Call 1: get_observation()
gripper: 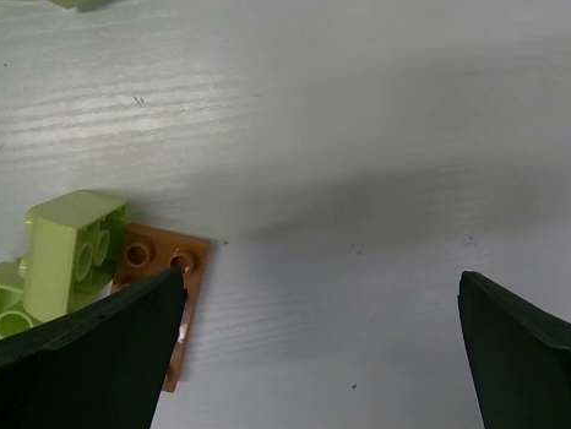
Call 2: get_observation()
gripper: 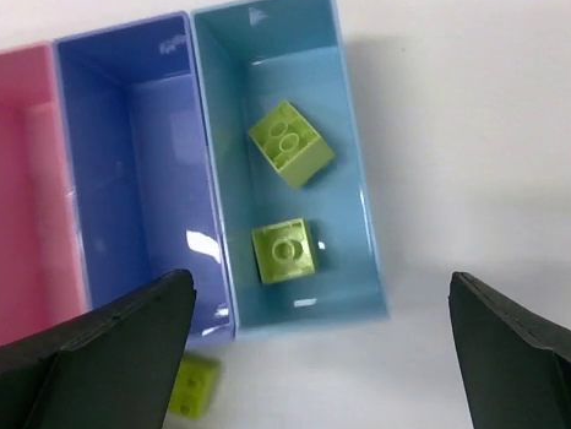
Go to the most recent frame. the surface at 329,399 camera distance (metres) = 0.291
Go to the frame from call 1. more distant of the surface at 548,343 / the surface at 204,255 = surface at 204,255
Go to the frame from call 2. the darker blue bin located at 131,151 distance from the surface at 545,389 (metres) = 0.290
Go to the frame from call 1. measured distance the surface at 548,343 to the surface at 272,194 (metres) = 0.124
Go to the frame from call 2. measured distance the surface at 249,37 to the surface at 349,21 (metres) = 0.071
